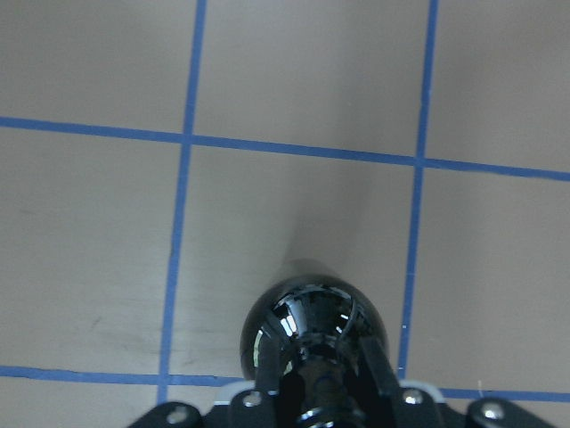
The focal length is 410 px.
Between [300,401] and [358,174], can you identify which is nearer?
[300,401]

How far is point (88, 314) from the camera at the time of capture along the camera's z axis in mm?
403

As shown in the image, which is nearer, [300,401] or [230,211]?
[300,401]

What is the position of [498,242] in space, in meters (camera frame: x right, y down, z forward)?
(0.223, 0.031, 0.439)

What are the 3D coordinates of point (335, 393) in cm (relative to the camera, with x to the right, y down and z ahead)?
(1.5, 5.8, 13.2)

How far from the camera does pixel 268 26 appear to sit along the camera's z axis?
1.382 feet

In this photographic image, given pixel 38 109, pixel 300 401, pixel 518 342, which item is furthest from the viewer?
pixel 518 342

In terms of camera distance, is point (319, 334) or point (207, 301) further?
point (207, 301)

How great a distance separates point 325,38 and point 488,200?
24.2 centimetres

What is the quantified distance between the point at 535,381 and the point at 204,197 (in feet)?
1.319

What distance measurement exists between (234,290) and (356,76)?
253 mm

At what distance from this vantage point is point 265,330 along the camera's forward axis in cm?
19.8

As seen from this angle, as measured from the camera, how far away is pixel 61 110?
0.403m

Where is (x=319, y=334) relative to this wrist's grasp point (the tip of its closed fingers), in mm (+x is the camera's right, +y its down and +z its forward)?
(1, -7, 14)

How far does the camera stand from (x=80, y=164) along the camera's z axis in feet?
1.325

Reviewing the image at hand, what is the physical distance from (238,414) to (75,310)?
0.356 metres

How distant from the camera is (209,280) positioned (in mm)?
413

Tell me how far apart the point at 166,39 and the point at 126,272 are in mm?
235

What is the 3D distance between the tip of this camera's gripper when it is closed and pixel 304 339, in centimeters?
1.6

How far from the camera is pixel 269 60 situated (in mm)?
421

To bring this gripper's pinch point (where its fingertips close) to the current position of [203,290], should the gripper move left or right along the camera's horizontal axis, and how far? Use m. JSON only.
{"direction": "left", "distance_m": 0.097}

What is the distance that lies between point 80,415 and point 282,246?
0.257 meters

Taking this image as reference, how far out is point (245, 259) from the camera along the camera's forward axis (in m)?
0.416

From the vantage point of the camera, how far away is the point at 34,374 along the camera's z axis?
0.398 metres

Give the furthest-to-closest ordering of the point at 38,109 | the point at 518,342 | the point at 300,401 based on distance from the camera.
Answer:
the point at 518,342 → the point at 38,109 → the point at 300,401

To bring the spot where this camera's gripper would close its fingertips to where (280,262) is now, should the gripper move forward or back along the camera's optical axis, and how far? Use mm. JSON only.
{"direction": "forward", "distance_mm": 259}

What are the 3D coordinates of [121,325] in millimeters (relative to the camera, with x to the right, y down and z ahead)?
(-165, 111, 405)
